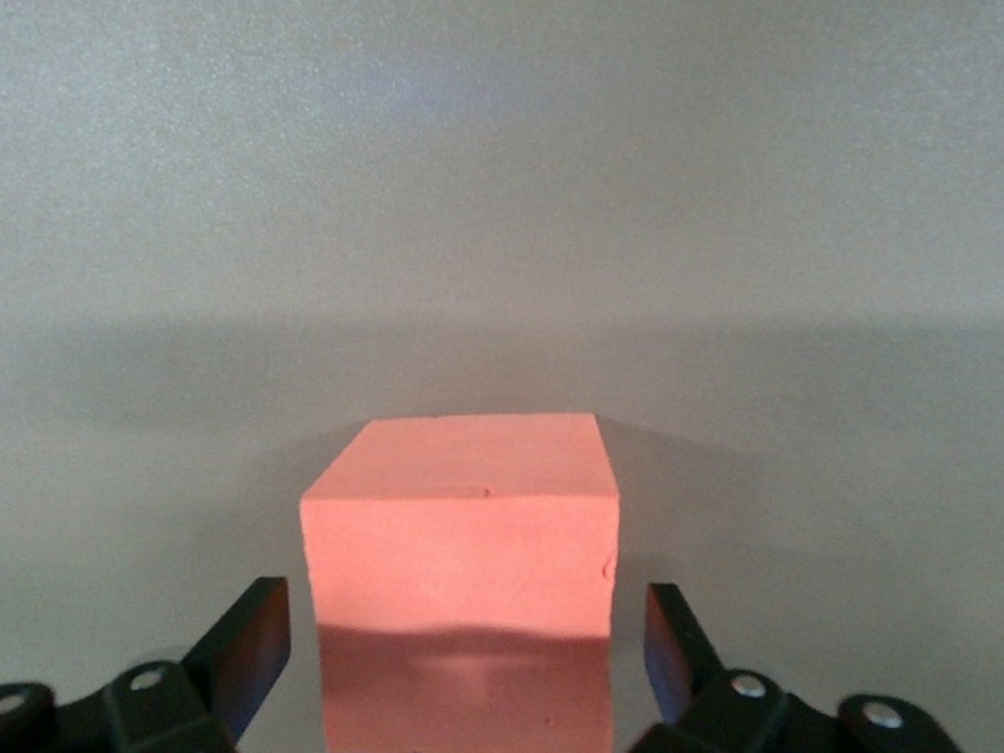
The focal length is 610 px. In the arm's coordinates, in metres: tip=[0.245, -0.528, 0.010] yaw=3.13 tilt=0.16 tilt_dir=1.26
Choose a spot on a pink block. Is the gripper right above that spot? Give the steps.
Pink block: at (461, 532)
Spot straight below the gripper: (468, 613)
Error right in the picture ≈ 0.004 m
Error up in the picture ≈ 0.048 m
Picture right, in the arm's axes = (cos(yaw), sin(yaw)) = (cos(3.13), sin(3.13)) = (-1.000, 0.012)
Picture up, in the arm's axes = (-sin(yaw), cos(yaw)) = (-0.012, -1.000)
Move = error right × picture right + error up × picture up = 0.004 × (-1.000, 0.012) + 0.048 × (-0.012, -1.000) = (-0.005, -0.048) m
Goal = tip + move = (0.245, -0.528) + (-0.005, -0.048) = (0.240, -0.576) m
Length of the move = √((-0.005)² + (-0.048)²) = 0.048 m
Lined up (within 0.02 m)? 0.048 ≥ 0.02, so no
